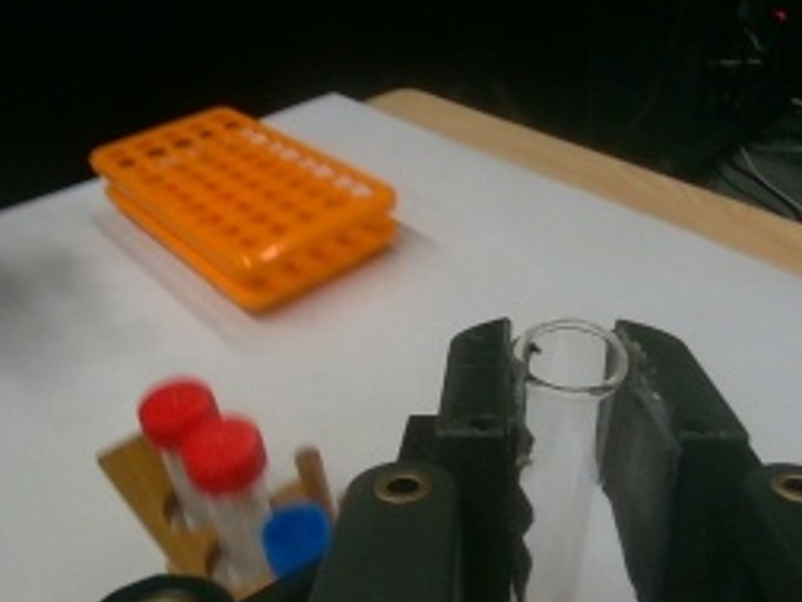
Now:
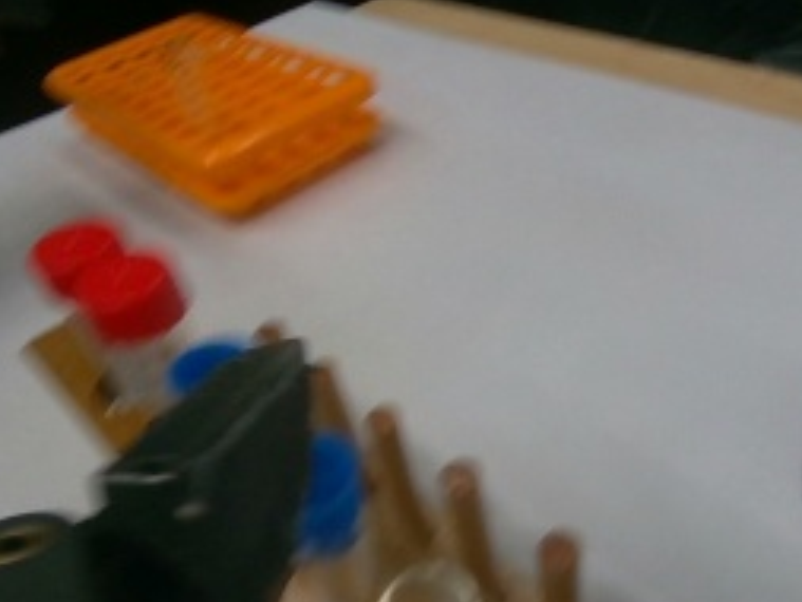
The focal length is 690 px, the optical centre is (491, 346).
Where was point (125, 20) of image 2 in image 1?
[150, 77]
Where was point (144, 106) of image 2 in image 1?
[184, 198]
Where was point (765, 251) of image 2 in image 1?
[733, 389]
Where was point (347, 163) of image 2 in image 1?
[364, 263]
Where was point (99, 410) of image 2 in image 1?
[166, 524]
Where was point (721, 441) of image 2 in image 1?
hidden
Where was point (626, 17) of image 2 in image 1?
[622, 106]
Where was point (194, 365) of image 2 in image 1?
[282, 526]
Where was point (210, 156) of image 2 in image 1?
[249, 257]
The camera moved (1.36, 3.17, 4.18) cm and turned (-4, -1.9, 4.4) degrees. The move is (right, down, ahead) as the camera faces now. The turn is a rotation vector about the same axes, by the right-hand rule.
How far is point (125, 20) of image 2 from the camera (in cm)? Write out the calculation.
In image 1: (150, 77)
Lens distortion: small
With the camera's turn undone = (150, 77) rotated by (4, 1.9, -4.4) degrees = (147, 52)
Parallax in y = 52 − 20 = 32 px
Pixels from centre = 52 − 346 = -294 px
Depth = (focal length × move down − pixels from centre × move ahead) / parallax = (690 × 3.17 − (-294) × 4.18) / 32 = (2187.3 − (-1228.92)) / 32 = 3416.22 / 32 = 106.8 cm
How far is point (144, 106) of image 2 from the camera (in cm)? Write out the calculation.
In image 1: (184, 198)
Lens distortion: small
With the camera's turn undone = (184, 198) rotated by (4, 1.9, -4.4) degrees = (194, 173)
Parallax in y = 173 − 106 = 67 px
Pixels from centre = 173 − 346 = -173 px
Depth = (focal length × move down − pixels from centre × move ahead) / parallax = (690 × 3.17 − (-173) × 4.18) / 67 = (2187.3 − (-723.14)) / 67 = 2910.44 / 67 = 43.4 cm
